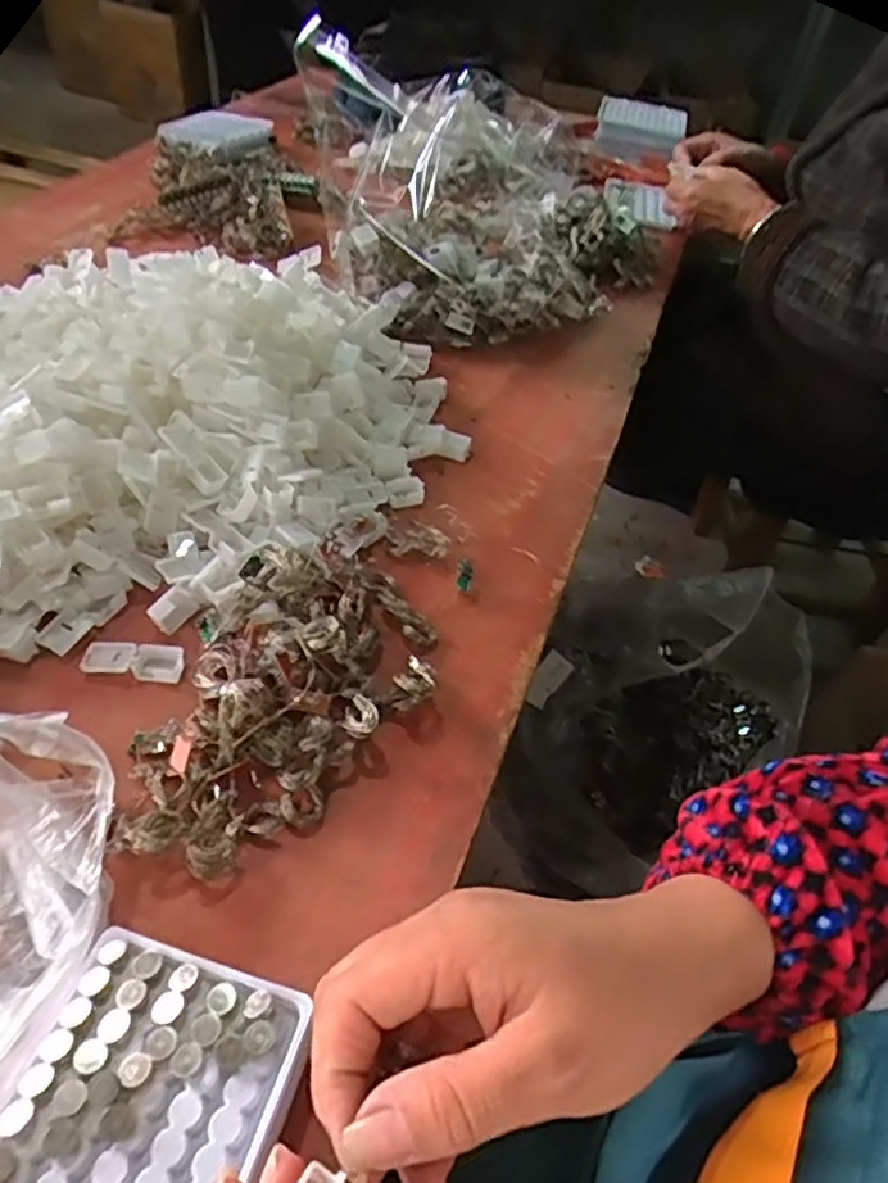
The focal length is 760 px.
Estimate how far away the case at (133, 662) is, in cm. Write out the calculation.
Opposite edges: (81, 657), (184, 667)
True size ≈ 5.9 cm
Size in pixels = √((184 - 81)² + (667 - 657)²) = 103 px
Depth = focal length · true size / size in pixels = 760 · 5.9 / 103 = 43.5 cm
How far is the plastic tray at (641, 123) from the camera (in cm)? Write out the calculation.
Opposite edges: (596, 122), (686, 135)
True size ≈ 12.4 cm
Size in pixels = √((686 - 596)² + (135 - 122)²) = 91 px
Depth = focal length · true size / size in pixels = 760 · 12.4 / 91 = 103.6 cm
